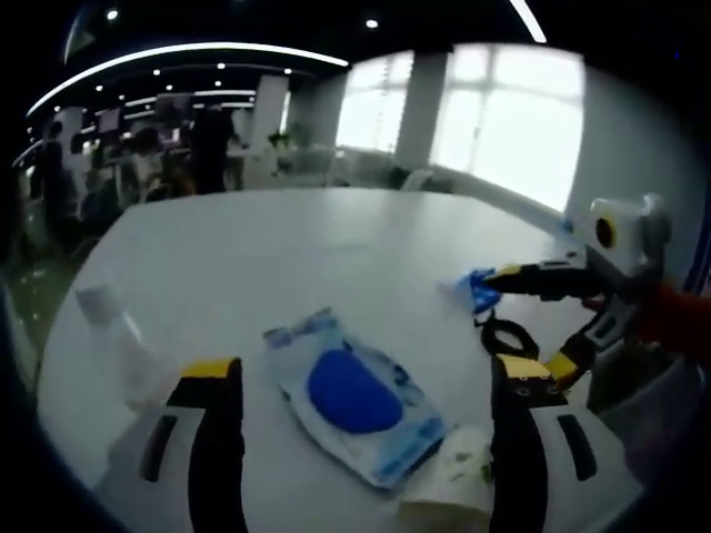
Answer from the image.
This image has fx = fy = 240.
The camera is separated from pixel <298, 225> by 61 cm.
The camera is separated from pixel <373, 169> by 256 cm.
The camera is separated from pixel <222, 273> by 36 cm.
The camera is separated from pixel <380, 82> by 307 cm.
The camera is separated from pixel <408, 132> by 289 cm.
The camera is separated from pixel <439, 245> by 65 cm.
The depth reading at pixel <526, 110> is 159 cm.
